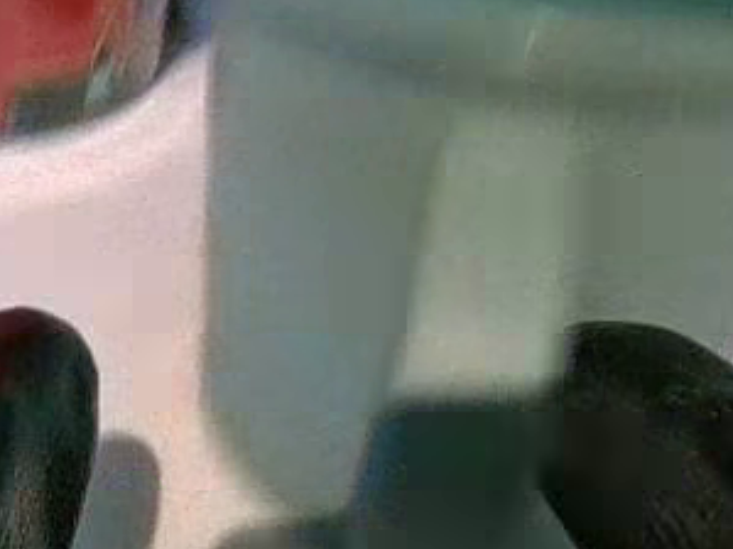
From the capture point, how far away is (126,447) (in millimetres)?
149

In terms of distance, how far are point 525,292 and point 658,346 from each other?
0.043ft

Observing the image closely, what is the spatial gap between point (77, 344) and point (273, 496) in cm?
5.5

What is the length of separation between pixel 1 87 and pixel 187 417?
0.10 metres

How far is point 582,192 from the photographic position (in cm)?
9.2

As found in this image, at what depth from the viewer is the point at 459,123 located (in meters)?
0.09

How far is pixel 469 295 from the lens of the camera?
0.10 m

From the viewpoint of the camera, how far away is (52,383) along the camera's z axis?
88 millimetres

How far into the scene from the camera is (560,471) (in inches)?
3.83

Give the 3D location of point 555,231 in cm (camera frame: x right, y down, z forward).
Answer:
(1.7, -0.4, 9.4)

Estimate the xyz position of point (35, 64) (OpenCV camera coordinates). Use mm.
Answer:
(-75, -48, 219)

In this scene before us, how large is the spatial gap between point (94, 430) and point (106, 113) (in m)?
0.16

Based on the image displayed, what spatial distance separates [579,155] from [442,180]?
0.01m

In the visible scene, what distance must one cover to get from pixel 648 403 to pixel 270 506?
73mm

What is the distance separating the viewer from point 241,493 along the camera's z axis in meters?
0.14

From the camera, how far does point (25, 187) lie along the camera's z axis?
0.699ft

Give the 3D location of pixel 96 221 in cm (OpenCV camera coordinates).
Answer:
(-5.7, -1.1, 20.6)

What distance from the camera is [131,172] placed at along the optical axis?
22.5 cm
